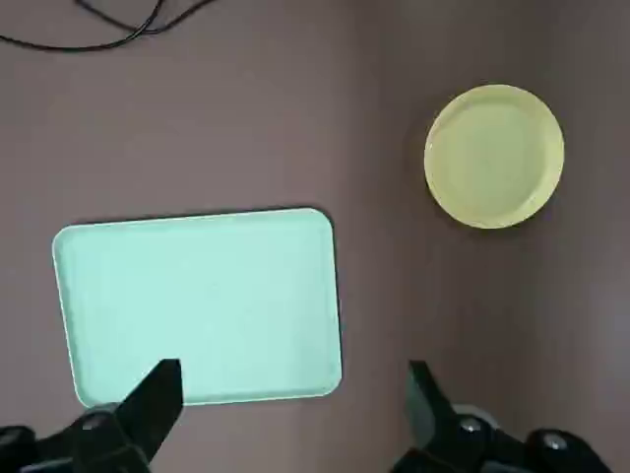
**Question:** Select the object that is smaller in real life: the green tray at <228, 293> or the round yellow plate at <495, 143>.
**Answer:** The round yellow plate.

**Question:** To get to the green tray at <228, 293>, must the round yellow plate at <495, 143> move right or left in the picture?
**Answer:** Left.

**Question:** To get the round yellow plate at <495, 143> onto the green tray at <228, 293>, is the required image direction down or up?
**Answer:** Down.

